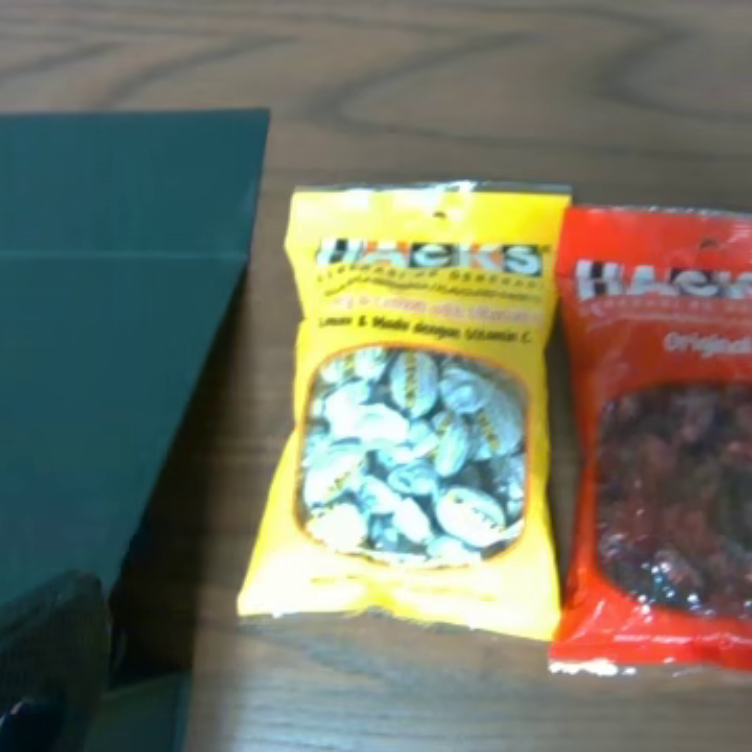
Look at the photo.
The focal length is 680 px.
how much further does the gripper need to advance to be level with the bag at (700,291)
About 0.171 m along the axis.
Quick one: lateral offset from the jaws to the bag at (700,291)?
Estimate: 0.100 m right.
